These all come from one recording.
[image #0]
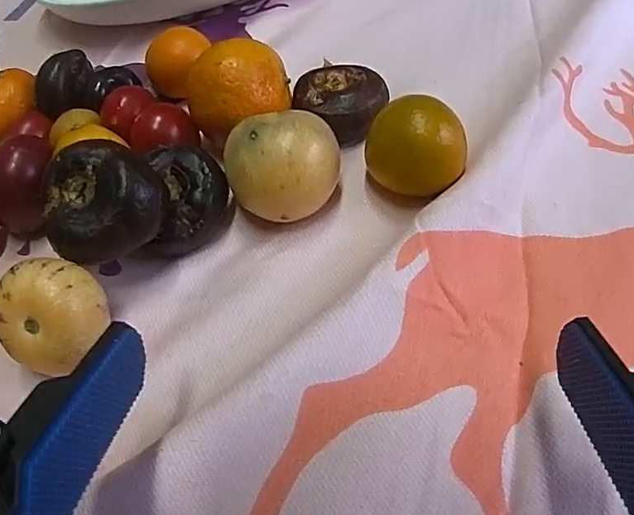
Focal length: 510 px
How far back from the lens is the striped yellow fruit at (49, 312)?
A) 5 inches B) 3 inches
A)
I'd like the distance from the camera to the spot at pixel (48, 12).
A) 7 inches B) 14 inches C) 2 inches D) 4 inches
B)
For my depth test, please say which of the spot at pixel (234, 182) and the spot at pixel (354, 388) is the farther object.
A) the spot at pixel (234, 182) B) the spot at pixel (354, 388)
A)
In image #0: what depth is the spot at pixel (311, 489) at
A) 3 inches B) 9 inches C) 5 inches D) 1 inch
C)
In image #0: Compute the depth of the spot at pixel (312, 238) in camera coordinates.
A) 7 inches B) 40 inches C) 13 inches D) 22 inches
A)
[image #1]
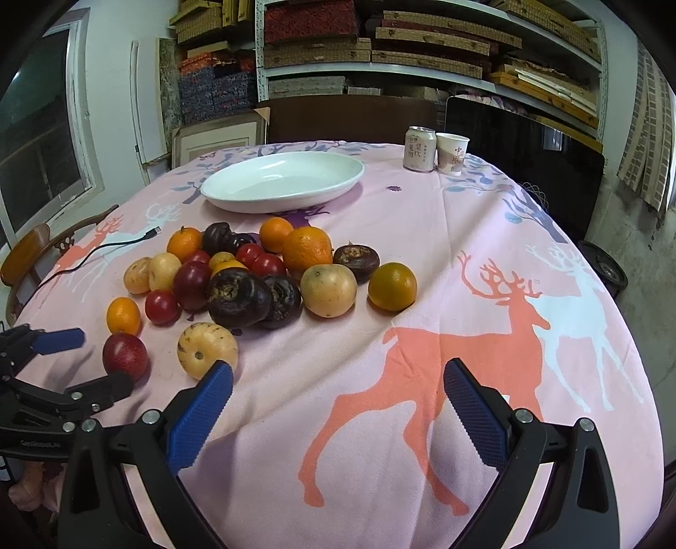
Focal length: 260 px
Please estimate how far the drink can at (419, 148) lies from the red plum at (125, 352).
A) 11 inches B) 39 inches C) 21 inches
C)
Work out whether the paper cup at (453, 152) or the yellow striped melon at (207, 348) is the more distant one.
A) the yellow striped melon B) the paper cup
B)
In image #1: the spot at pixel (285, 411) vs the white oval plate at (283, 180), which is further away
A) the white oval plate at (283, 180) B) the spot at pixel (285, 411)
A)
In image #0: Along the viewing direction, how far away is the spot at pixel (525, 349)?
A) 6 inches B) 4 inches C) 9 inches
A)
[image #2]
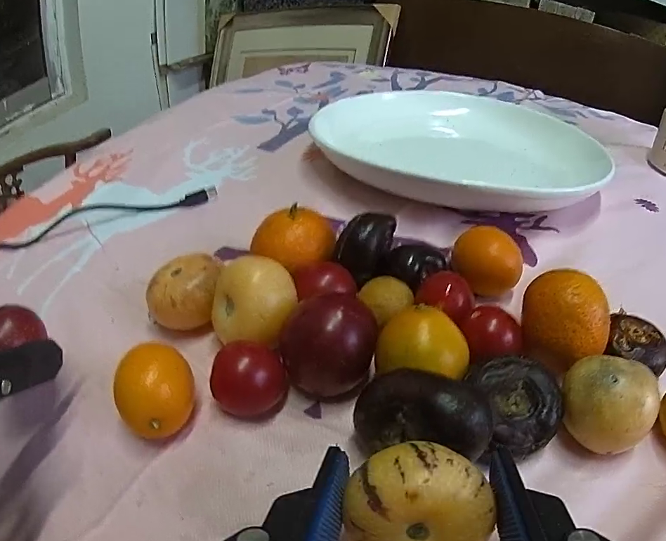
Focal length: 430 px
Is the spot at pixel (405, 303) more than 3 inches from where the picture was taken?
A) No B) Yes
B)
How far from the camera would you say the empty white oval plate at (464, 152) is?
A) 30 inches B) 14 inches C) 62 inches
B)
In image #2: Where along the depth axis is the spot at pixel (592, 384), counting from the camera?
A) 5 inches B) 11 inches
A)
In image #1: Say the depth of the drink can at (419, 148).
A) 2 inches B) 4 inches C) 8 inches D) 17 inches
D)
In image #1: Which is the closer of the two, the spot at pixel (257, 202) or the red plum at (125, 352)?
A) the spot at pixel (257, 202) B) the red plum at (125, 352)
B)
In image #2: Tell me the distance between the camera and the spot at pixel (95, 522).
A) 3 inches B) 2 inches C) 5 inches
C)
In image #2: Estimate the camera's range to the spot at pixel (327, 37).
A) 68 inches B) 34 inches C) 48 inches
C)
